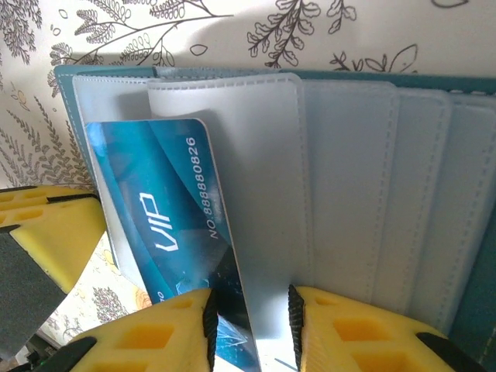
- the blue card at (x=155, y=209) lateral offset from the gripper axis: 29 mm to the left
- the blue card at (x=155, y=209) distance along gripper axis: 9 mm
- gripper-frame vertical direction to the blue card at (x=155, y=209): up
